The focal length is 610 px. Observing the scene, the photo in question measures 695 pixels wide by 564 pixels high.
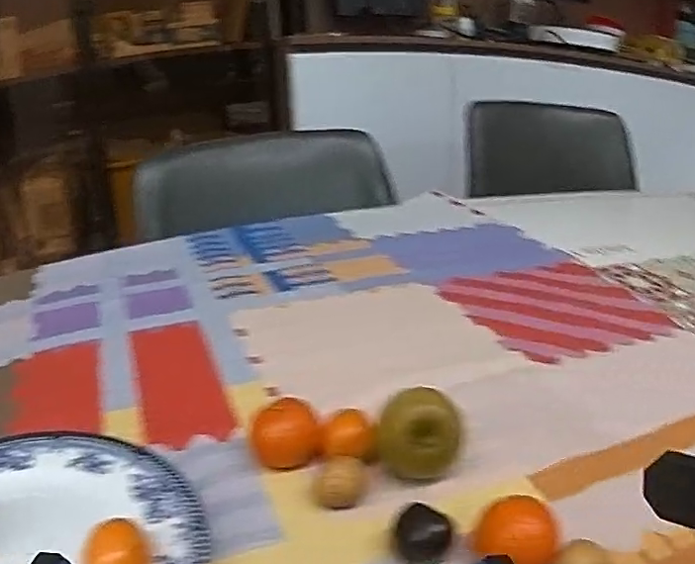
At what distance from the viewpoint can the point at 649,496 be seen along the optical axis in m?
0.13

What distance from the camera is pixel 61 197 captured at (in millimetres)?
1318

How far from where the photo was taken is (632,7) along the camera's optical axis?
2.02 m

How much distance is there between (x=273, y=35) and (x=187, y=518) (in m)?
1.25

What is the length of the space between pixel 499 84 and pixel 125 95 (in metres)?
0.88

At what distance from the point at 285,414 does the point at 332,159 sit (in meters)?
0.60

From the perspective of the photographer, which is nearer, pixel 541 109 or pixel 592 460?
pixel 592 460

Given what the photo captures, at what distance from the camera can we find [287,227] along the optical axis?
76.6cm

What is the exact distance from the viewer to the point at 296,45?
1.23 m

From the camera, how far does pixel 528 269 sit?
24.57 inches

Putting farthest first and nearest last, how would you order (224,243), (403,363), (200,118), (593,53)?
(593,53)
(200,118)
(224,243)
(403,363)

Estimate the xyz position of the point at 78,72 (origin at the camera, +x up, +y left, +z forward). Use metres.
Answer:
(0.489, 0.569, 1.204)

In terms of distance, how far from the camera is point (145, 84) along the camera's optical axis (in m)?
1.29

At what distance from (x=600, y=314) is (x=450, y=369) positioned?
0.19 metres

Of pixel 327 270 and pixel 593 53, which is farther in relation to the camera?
pixel 593 53

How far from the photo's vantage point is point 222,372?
428 mm

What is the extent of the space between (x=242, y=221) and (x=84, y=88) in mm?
702

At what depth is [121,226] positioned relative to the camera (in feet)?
4.29

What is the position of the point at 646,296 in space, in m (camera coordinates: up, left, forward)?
(-0.002, -0.309, 0.575)

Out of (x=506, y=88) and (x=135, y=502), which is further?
(x=506, y=88)

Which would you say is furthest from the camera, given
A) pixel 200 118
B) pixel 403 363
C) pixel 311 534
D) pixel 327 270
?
pixel 200 118

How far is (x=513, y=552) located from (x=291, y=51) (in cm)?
117.7

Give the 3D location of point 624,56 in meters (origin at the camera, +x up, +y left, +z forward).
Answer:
(0.716, -0.846, 1.640)
